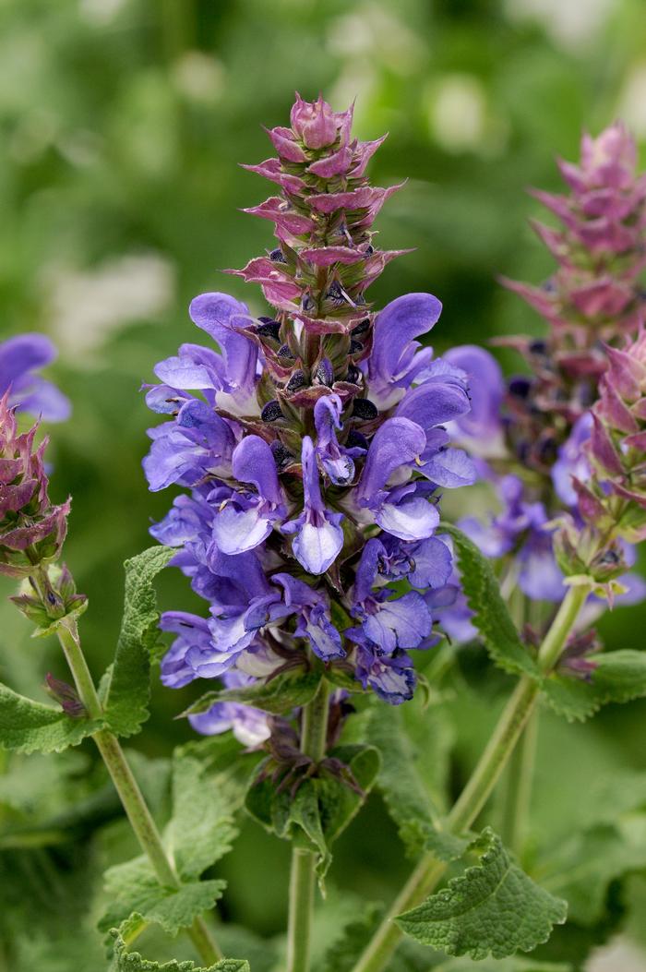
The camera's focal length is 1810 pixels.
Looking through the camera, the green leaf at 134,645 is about 0.29 meters away.
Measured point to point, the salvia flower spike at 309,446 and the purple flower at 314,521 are 0.01 meters apart.
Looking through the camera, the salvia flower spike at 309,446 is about 0.27 meters away.
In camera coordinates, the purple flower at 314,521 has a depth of 0.27 meters.
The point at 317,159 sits 0.27 meters from the camera.
